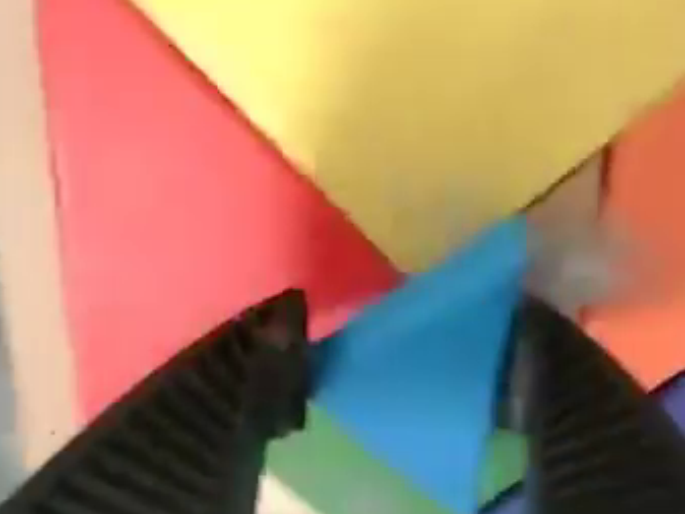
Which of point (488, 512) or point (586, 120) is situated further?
point (488, 512)

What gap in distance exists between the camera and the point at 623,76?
0.114 metres

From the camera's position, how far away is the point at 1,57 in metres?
0.120

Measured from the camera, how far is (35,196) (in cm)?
12.9

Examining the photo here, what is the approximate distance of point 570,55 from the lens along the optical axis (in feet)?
0.374

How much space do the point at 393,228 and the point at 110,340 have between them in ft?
0.148

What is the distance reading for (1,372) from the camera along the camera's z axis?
0.155 meters

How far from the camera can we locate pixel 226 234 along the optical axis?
0.129 m

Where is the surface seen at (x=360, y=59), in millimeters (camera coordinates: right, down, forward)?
(2, -25, 117)

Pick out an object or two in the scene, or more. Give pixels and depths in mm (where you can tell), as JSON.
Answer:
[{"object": "yellow triangle", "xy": [419, 53], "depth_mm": 116}, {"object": "light blue triangle", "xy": [433, 389]}, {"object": "red triangle", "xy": [165, 236], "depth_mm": 130}]

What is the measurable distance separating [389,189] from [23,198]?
5.0 cm

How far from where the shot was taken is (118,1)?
11.5 cm

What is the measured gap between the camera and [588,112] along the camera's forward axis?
0.117m

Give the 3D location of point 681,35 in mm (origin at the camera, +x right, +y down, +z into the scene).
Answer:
(43, -28, 111)

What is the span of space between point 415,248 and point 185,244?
0.032 metres

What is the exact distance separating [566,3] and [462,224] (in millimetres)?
33
